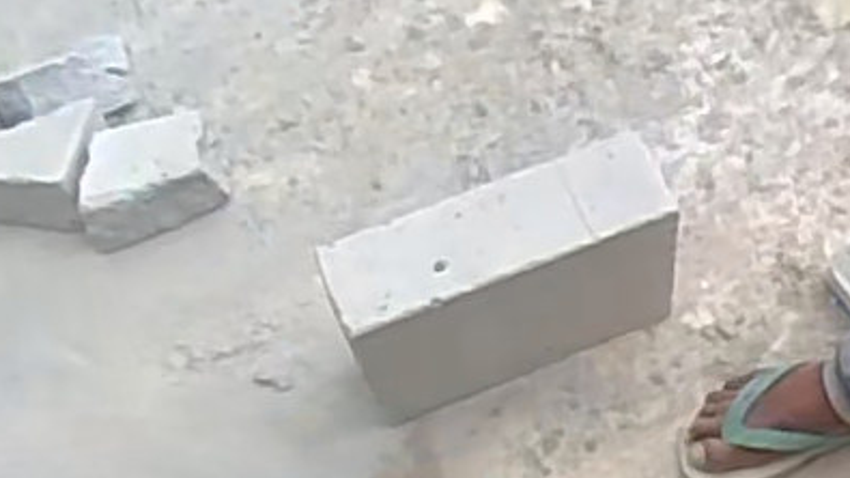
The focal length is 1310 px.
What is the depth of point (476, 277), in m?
1.196
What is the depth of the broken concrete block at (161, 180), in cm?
142.6
